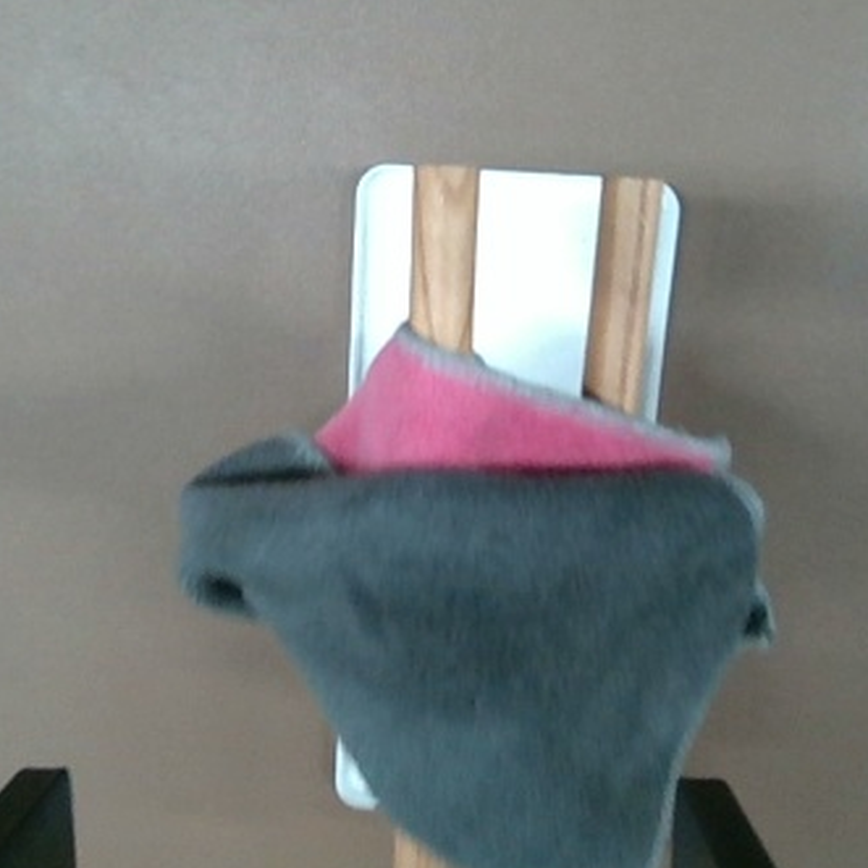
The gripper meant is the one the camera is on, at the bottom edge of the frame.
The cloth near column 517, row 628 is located 2.9 in from the end effector's fingertips.
